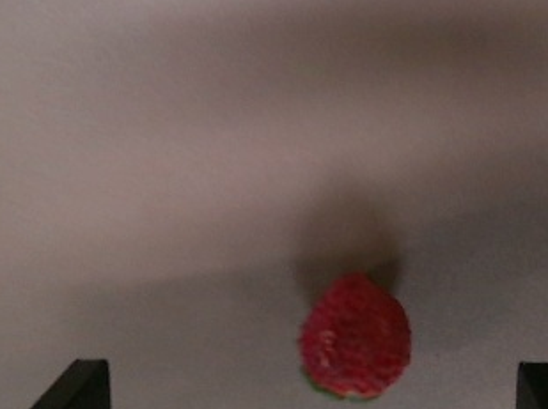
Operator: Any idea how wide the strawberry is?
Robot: 2.9cm
